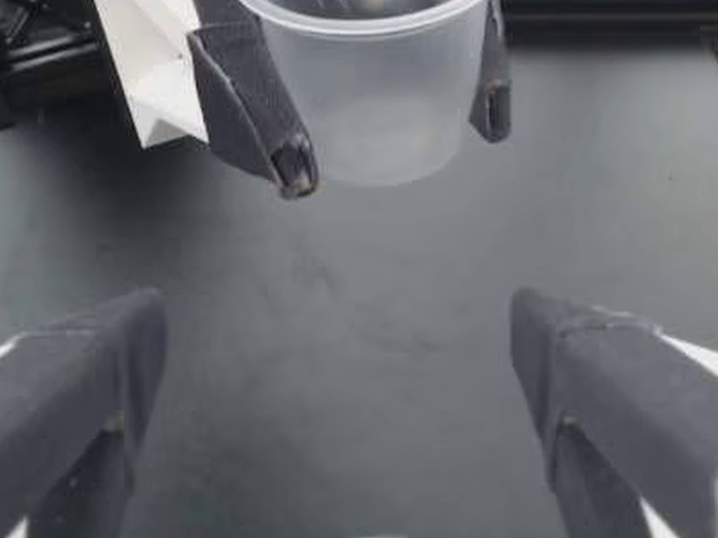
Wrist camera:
(1) how far is it the point at (x=157, y=490) to the cup @ (x=371, y=35)
Solution: Roughly 8 inches.
(2) Which is closer to where the photo was taken from, the point at (x=708, y=29) or the cup @ (x=371, y=35)?
Solution: Looks like the cup @ (x=371, y=35).
(3) Distance of the point at (x=157, y=490) from the lens?
Solution: The depth is 14 inches.
